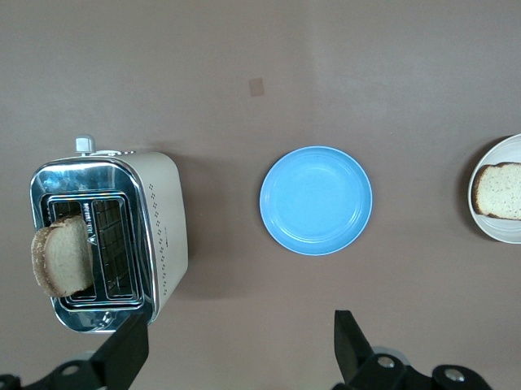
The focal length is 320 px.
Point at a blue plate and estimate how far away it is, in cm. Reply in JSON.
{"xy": [315, 191], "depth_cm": 57.1}
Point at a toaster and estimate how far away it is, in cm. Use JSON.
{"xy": [125, 194], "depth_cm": 40.1}
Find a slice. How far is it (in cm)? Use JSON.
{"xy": [60, 248], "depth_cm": 39.3}
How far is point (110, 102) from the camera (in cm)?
55.8
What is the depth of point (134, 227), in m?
0.412
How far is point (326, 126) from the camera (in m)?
0.557
